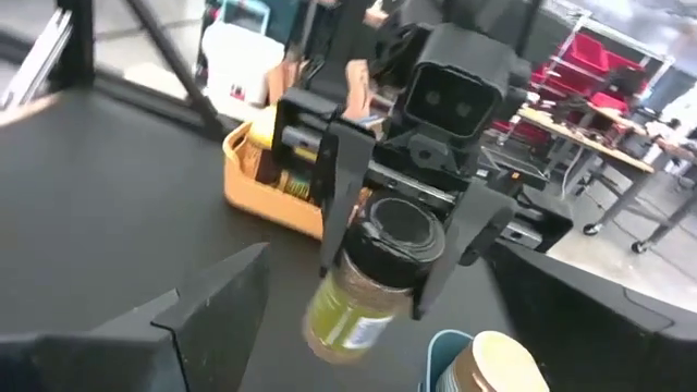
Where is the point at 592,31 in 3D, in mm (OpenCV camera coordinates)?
(2846, -1951, 4099)

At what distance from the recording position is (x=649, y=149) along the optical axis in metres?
3.026

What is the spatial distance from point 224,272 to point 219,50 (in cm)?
235.5

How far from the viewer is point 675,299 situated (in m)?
2.805

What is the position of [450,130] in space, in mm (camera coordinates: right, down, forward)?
(58, -39, 207)

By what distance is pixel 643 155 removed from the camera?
306.6cm

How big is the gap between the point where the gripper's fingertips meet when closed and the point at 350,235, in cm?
5.2

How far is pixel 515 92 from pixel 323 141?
0.340 feet

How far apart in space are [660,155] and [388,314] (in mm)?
3836

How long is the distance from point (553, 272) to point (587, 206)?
4452mm

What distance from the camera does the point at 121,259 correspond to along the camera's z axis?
336mm

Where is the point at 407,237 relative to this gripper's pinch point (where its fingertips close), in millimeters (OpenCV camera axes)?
(15, 0, 46)

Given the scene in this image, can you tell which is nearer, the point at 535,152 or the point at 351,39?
the point at 351,39

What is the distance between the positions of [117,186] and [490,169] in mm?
2094

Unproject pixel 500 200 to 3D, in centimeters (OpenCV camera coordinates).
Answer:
(8.0, 0.2, 18.8)

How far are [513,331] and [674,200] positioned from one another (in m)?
4.647

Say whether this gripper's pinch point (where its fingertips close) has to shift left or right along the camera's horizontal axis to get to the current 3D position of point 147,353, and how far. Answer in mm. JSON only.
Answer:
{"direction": "left", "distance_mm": 41}

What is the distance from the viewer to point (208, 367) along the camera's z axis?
70mm

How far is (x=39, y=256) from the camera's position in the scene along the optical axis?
31.0cm

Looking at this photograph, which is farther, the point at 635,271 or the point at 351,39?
the point at 635,271

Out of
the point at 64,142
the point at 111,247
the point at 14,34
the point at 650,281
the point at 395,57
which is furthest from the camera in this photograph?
the point at 650,281

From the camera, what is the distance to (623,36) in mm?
4026

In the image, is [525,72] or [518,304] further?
[525,72]

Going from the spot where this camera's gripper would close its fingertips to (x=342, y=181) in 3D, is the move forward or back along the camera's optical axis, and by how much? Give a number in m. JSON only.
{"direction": "forward", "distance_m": 0.077}

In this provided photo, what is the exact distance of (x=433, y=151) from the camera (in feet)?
0.675

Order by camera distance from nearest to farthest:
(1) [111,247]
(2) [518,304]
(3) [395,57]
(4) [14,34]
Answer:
(2) [518,304]
(3) [395,57]
(1) [111,247]
(4) [14,34]

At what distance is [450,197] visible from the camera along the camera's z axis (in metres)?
0.213
